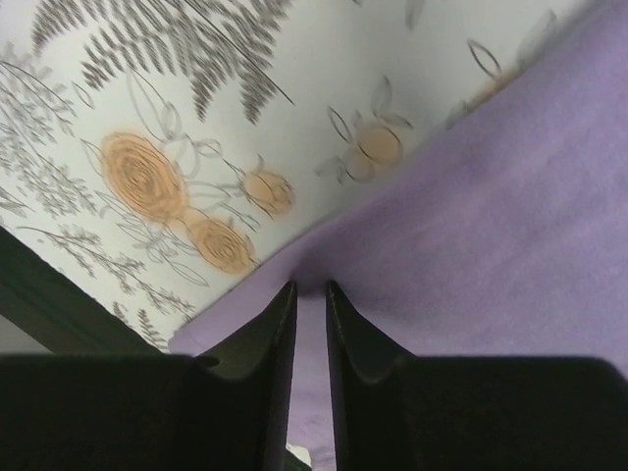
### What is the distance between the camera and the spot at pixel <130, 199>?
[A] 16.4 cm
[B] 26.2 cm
A

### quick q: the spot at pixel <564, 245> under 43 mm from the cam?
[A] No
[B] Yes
A

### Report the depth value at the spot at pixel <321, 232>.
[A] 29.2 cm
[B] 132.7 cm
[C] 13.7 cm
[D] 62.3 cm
C

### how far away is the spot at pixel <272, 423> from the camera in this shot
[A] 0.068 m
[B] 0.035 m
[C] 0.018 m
A

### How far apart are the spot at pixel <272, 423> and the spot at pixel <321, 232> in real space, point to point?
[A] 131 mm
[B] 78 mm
B

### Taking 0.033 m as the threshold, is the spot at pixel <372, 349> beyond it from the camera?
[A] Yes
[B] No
A

